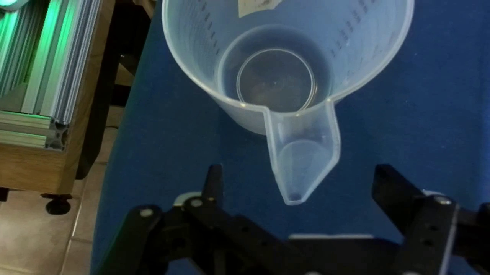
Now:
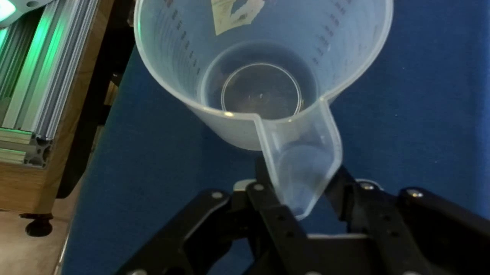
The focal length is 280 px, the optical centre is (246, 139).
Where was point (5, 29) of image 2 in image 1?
[15, 13]
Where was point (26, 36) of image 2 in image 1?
[36, 19]
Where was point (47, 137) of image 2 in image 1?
[64, 121]
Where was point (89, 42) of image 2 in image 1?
[98, 25]
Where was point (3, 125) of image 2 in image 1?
[22, 110]
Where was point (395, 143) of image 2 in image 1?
[404, 128]
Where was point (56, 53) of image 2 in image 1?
[68, 37]
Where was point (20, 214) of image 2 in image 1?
[42, 194]
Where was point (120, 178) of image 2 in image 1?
[142, 163]
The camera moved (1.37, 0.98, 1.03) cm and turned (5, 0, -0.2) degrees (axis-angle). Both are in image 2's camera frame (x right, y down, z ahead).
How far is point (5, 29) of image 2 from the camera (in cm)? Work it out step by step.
Match in image 1: (15, 13)
Lens distortion: small
Corrected for the turn = (15, 13) rotated by (-5, 0, 0.2) degrees = (23, 41)
Shift in x = 23 - 5 = 18 px
Pixels from centre = 23 - 246 = -223 px
Depth = (focal length * move right - pixels from centre * move ahead) / shift = (280 * 1.37 - (-223) * 1.03) / 18 = (383.6 - (-229.69)) / 18 = 613.29 / 18 = 34.1 cm
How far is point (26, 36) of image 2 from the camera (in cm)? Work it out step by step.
Match in image 1: (36, 19)
Lens distortion: small
Corrected for the turn = (36, 19) rotated by (-5, 0, 0.2) degrees = (43, 46)
Shift in x = 43 - 26 = 17 px
Pixels from centre = 43 - 246 = -203 px
Depth = (focal length * move right - pixels from centre * move ahead) / shift = (280 * 1.37 - (-203) * 1.03) / 17 = (383.6 - (-209.09)) / 17 = 592.69 / 17 = 34.9 cm
